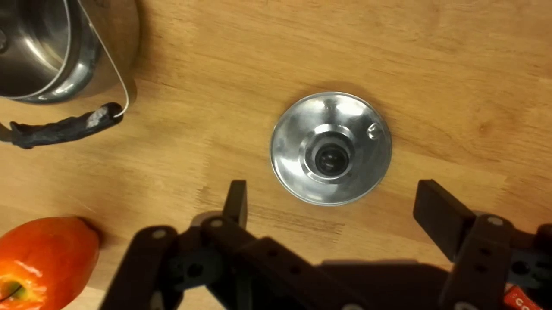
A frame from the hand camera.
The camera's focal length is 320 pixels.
Check whether the width of the lid is under 15 cm.
Yes.
